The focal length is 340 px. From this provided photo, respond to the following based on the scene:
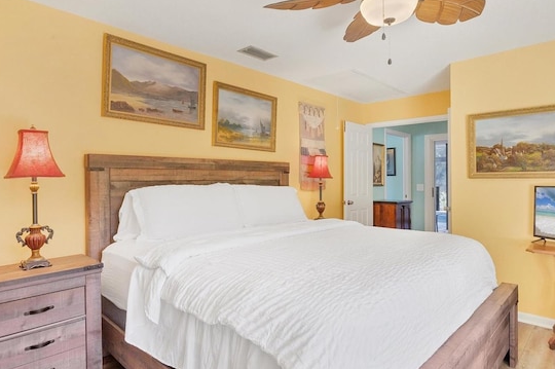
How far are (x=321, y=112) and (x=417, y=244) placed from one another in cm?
274

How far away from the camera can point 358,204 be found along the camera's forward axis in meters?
4.92

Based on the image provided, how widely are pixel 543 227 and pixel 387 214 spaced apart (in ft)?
9.34

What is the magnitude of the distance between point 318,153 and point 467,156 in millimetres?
1783

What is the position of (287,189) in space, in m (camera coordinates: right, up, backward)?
(0.11, -0.05, -3.59)

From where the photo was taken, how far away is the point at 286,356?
43.4 inches

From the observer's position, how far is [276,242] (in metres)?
2.31

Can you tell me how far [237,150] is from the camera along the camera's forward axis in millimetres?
3613

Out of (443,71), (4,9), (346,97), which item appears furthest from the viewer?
(346,97)

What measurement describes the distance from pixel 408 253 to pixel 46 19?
112 inches

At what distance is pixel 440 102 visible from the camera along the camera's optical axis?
4396 millimetres

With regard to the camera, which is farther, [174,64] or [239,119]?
[239,119]

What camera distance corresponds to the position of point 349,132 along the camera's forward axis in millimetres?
4817

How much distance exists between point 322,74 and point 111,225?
264 cm

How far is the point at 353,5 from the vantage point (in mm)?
2340

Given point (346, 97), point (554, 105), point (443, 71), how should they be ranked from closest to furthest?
point (554, 105)
point (443, 71)
point (346, 97)

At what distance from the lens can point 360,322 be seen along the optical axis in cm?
118

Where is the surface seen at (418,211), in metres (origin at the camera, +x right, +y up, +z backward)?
(2.70, -0.51, -6.43)

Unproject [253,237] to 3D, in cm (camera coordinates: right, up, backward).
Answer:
(-16, -35, -230)

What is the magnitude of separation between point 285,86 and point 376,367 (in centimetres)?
343

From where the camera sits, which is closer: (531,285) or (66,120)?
(66,120)

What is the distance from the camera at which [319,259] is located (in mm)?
1814

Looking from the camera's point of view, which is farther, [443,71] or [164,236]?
[443,71]
